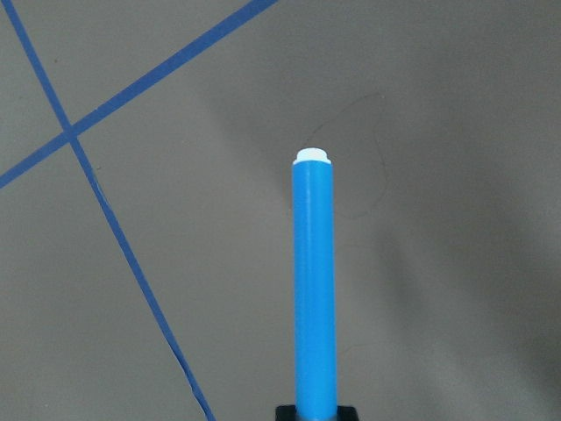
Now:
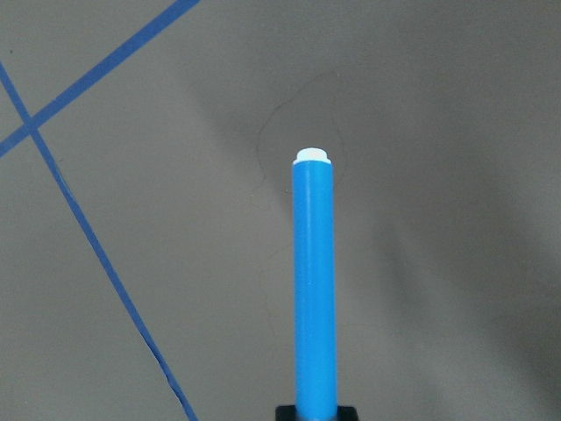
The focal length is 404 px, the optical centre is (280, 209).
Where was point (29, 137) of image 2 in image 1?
[68, 144]
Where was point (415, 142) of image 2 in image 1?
[457, 165]
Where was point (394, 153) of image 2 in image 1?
[435, 175]
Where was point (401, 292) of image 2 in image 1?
[435, 312]
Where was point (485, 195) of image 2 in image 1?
[525, 219]
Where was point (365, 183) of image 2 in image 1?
[405, 203]
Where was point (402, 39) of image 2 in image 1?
[448, 65]
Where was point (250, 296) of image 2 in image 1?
[281, 309]
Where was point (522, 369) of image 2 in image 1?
[556, 394]
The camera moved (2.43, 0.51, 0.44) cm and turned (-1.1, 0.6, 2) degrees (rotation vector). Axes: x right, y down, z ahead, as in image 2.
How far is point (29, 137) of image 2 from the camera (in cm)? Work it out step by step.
Same point in image 1: (68, 144)
Lens distortion: small
Without the rotation = (68, 144) rotated by (1.1, -0.6, -2) degrees = (60, 143)
Shift in x = 60 - 29 = 31 px
Pixels from centre = 60 - 280 = -220 px
Depth = (focal length * move right - pixels from centre * move ahead) / shift = (404 * 2.43 - (-220) * 0.44) / 31 = (981.72 - (-96.8)) / 31 = 1078.52 / 31 = 34.8 cm
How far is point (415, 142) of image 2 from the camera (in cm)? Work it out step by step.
Same point in image 1: (457, 165)
Lens distortion: small
Without the rotation = (457, 165) rotated by (1.1, -0.6, -2) degrees = (451, 151)
Shift in x = 451 - 415 = 36 px
Pixels from centre = 451 - 280 = 171 px
Depth = (focal length * move right - pixels from centre * move ahead) / shift = (404 * 2.43 - 171 * 0.44) / 36 = (981.72 - 75.24) / 36 = 906.48 / 36 = 25.2 cm
